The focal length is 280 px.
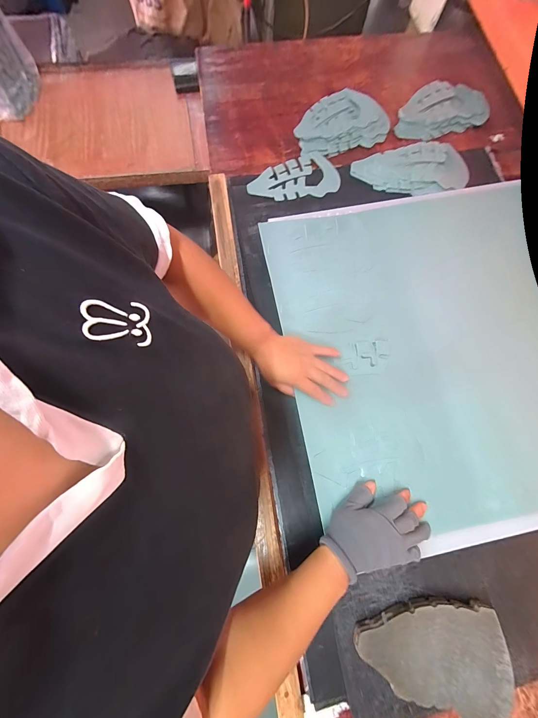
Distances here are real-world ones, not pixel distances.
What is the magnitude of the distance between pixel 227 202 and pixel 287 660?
26.82 inches

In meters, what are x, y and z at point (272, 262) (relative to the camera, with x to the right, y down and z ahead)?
(0.006, -0.172, 0.492)

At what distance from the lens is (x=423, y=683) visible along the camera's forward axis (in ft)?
1.138

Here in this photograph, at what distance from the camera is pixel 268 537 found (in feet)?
1.299

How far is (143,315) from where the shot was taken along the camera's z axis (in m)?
0.183

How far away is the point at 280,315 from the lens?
0.462m

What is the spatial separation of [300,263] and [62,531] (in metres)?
0.477

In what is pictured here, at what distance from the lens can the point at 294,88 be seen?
654mm

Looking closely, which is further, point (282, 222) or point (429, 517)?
point (282, 222)

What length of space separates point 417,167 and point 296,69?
40.1 centimetres

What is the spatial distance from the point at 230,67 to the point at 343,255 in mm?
601

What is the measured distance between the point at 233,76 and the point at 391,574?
1075 mm

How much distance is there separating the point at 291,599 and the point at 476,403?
1.279ft

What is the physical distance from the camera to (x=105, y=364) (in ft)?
0.511

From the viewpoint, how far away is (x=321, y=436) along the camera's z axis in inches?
16.57

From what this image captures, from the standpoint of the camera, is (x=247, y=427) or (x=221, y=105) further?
(x=221, y=105)

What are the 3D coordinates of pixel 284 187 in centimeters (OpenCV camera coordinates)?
(3.3, -35.5, 57.2)

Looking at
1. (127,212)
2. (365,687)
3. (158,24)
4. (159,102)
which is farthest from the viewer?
(158,24)

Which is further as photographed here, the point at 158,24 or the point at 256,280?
the point at 158,24

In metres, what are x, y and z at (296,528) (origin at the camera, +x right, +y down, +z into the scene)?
(0.042, 0.257, 0.418)

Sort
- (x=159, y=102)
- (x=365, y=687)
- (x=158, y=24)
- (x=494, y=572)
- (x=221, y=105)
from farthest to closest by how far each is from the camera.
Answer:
(x=158, y=24)
(x=159, y=102)
(x=221, y=105)
(x=494, y=572)
(x=365, y=687)

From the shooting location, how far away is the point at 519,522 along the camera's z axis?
0.400 meters

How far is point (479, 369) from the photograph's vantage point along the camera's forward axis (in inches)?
18.16
